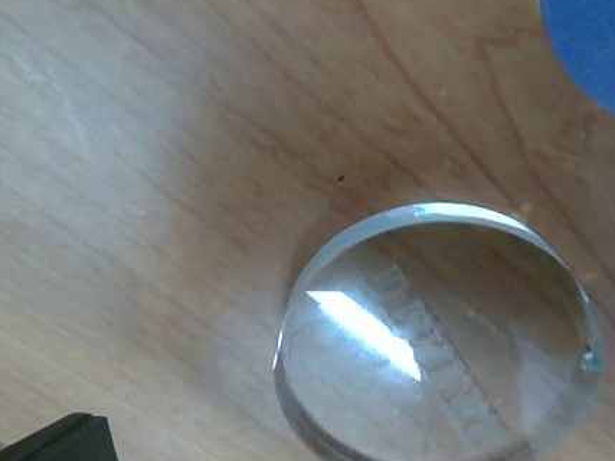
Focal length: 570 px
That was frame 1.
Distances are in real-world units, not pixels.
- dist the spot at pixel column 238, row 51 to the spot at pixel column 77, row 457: 68 mm
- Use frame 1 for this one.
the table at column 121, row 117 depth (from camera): 100 mm
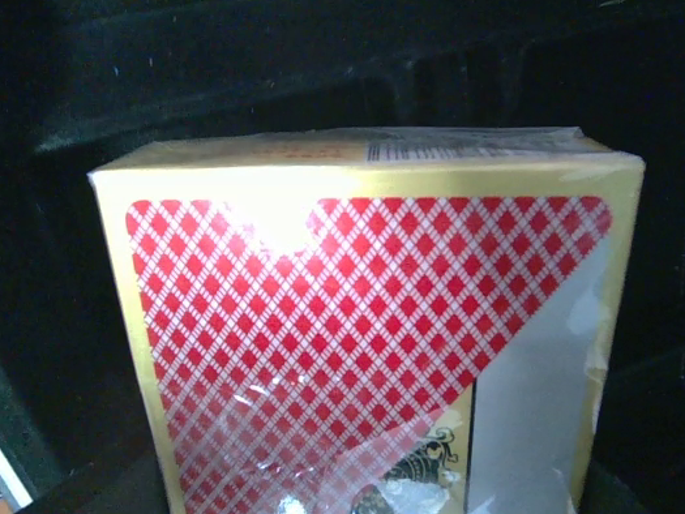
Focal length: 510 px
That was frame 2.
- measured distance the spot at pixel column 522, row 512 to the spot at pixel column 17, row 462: 82 mm
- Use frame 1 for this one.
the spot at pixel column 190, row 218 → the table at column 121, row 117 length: 21 mm
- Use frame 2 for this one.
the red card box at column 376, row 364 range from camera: 65 mm
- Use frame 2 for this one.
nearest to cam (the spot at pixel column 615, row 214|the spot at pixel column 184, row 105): the spot at pixel column 615, row 214
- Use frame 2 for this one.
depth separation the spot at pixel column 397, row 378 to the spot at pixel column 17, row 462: 21 mm
